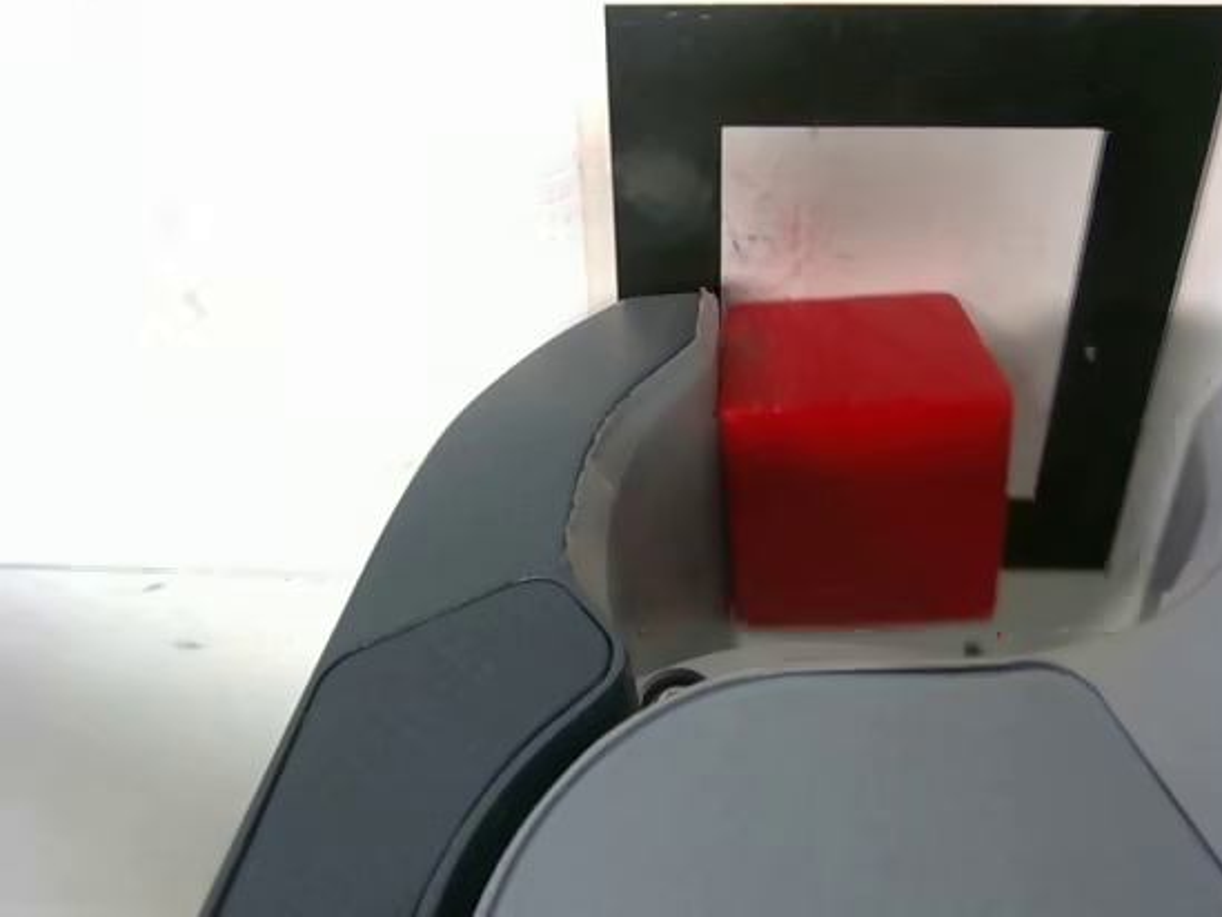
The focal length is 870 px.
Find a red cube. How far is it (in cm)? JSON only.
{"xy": [862, 406], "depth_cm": 11.5}
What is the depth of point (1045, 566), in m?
0.18
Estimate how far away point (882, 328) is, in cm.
13.7
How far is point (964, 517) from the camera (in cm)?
12.0
